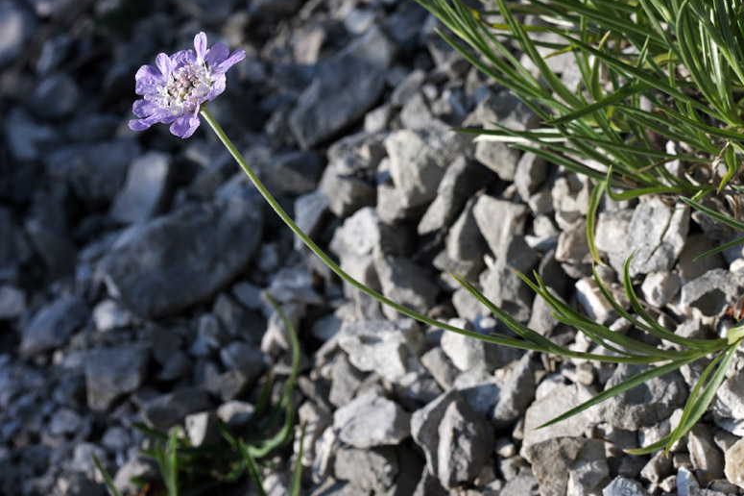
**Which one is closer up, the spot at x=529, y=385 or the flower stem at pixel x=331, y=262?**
the flower stem at pixel x=331, y=262

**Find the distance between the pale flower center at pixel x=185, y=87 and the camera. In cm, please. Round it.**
32 cm

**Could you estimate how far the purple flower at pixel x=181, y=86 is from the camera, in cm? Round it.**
32 cm

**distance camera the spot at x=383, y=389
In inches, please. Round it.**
18 in

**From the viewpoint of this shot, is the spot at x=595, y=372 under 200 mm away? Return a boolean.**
false

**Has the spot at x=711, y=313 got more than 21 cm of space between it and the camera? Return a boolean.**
true

